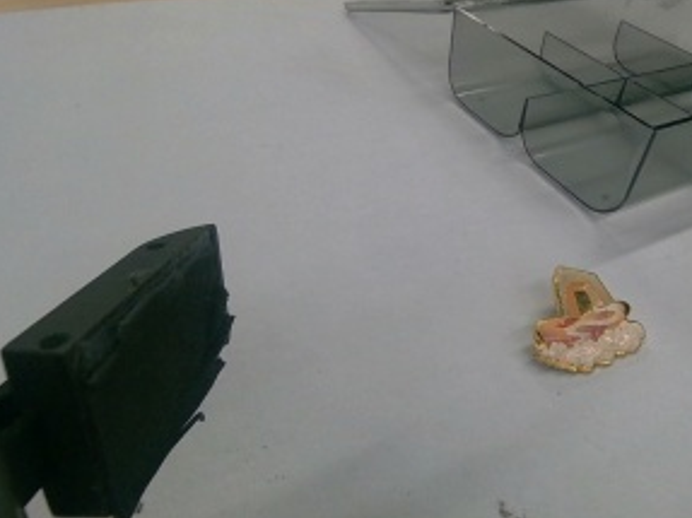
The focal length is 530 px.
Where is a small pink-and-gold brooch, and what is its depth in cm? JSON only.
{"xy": [579, 338], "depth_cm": 15.4}
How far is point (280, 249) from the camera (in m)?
0.18
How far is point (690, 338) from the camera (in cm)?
16.7
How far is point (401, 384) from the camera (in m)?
0.15
